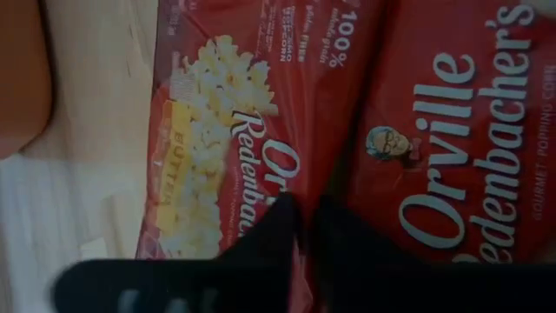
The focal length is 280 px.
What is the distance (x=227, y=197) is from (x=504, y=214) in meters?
0.086

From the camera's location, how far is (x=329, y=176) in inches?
3.45

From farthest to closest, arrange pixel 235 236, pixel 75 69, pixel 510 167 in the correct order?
pixel 75 69 > pixel 235 236 > pixel 510 167

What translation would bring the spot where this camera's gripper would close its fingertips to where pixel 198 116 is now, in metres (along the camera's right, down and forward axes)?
(-0.043, -0.036, 0.002)

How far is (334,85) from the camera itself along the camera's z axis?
0.081 m

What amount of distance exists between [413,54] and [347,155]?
1.28 inches

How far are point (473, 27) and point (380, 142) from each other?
0.037 metres

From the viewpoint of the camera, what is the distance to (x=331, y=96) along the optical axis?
0.082 metres

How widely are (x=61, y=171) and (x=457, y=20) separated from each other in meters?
0.240

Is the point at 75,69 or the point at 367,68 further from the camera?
the point at 75,69

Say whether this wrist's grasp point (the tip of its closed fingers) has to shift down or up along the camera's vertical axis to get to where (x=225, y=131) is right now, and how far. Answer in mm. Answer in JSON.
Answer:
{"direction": "up", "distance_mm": 29}

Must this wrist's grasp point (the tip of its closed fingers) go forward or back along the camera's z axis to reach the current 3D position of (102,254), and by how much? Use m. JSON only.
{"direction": "forward", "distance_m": 0.062}

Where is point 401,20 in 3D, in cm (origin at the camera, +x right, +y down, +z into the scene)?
(3.3, -3.8, 7.6)

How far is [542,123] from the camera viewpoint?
0.066 m

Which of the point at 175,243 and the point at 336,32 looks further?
the point at 175,243

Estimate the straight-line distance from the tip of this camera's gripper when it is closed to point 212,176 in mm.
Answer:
39

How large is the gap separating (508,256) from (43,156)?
27.8cm

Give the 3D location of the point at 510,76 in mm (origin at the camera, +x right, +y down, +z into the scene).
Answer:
(57, -20, 69)

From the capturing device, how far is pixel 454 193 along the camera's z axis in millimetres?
77

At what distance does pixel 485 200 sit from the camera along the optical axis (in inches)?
2.90

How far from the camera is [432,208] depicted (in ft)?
0.261

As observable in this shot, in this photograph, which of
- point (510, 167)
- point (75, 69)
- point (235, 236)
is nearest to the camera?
point (510, 167)

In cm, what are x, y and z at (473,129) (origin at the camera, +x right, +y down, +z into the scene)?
(4.7, -0.7, 6.8)

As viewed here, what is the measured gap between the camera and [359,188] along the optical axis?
83 mm

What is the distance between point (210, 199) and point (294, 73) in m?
0.059

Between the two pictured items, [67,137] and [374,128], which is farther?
[67,137]

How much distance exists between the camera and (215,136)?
0.109 meters
